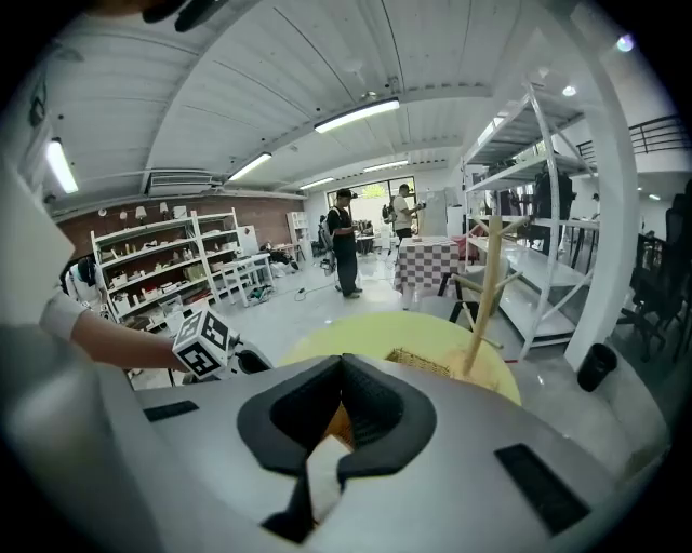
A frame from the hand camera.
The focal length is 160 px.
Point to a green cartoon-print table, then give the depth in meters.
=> no green cartoon-print table visible
